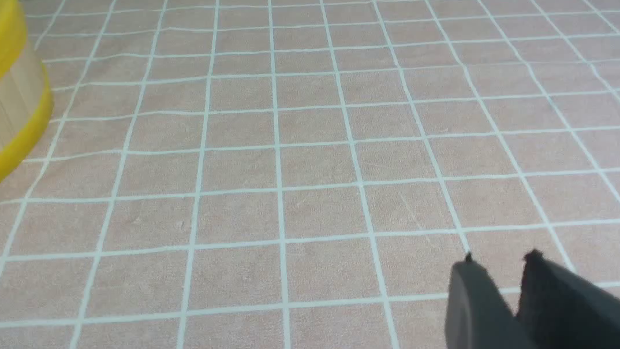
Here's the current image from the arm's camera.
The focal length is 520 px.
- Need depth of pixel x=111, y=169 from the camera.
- About 32.7 cm.
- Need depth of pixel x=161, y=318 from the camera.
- About 25.2 cm.
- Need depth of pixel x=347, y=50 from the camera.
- About 42.7 cm.
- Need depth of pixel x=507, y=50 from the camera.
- About 42.3 cm.
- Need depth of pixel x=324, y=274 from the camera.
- About 27.1 cm.
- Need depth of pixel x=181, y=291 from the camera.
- About 26.3 cm.
